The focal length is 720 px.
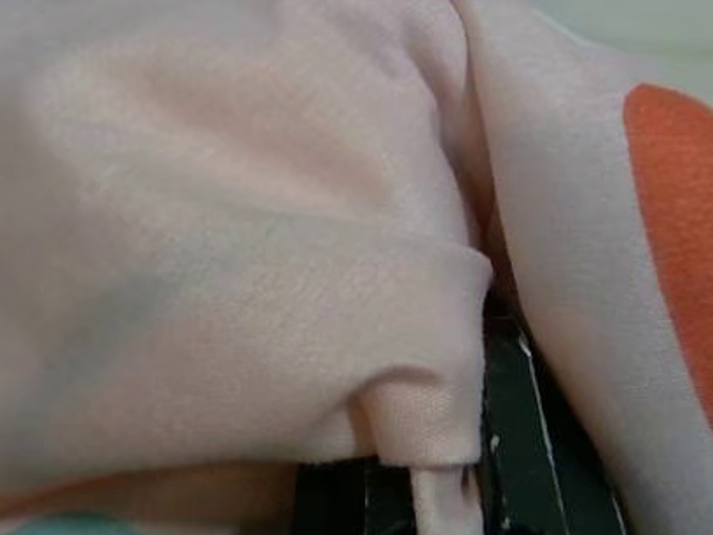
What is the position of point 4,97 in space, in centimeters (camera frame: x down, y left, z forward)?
(-1.8, 3.6, 7.4)

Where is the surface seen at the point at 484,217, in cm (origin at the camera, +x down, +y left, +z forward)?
(-0.7, -1.7, 9.3)

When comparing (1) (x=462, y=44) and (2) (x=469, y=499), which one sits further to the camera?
(1) (x=462, y=44)

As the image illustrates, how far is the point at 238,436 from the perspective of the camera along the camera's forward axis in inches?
2.56

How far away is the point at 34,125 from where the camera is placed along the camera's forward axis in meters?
0.072

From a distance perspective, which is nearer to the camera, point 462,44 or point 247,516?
point 247,516

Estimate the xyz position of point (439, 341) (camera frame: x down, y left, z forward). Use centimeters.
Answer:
(0.7, -0.8, 6.6)

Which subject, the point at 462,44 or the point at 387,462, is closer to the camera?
the point at 387,462

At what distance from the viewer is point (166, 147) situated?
0.075 m

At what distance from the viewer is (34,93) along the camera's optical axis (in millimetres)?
73

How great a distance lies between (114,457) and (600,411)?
0.154ft

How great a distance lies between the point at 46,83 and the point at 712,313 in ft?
0.232

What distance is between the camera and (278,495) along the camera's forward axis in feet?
0.236

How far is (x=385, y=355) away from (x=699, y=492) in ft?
0.104

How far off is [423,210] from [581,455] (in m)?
0.030

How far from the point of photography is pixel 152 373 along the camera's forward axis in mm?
64

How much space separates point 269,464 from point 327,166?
0.032 m

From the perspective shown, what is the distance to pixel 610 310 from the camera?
0.233ft

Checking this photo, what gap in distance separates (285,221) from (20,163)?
0.090 ft

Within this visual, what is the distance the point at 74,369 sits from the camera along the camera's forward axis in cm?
6.7

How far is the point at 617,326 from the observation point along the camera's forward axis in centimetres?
7.0
